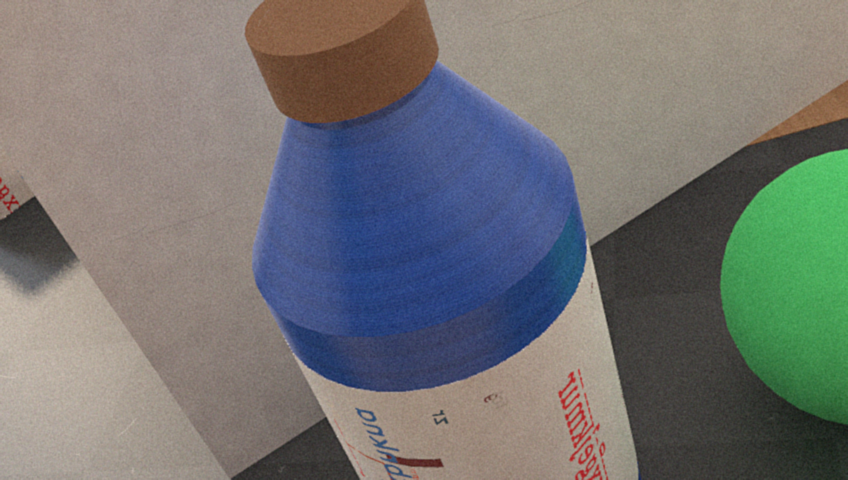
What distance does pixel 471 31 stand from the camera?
0.850 feet

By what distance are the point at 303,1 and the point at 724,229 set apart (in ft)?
0.625

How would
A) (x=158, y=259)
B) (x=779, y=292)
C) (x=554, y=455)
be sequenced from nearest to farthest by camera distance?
(x=554, y=455)
(x=779, y=292)
(x=158, y=259)

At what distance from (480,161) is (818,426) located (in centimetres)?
13.8

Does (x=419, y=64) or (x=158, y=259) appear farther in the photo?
(x=158, y=259)

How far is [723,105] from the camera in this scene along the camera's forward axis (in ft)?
1.058

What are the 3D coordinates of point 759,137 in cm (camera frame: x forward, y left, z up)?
(33.9, -11.6, 3.5)

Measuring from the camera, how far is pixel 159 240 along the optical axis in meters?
0.242

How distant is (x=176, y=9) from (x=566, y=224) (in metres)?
0.102

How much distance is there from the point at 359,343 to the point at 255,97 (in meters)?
0.090

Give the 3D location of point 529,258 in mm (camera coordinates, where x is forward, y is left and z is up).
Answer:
(169, -18, -3)

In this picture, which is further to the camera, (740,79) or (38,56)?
(740,79)

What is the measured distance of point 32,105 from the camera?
211 millimetres

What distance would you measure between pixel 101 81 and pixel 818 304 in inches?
6.44

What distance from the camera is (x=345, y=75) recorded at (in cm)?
15.3

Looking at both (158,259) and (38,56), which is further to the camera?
(158,259)

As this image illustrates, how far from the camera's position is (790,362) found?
0.221 meters

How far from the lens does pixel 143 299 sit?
0.812 feet

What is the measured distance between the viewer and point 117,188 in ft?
0.754

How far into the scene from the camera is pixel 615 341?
0.951ft

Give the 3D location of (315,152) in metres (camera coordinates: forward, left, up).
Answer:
(0.166, 0.018, 0.015)

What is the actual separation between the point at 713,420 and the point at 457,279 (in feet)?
0.414

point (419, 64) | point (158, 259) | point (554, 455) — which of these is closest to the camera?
point (419, 64)
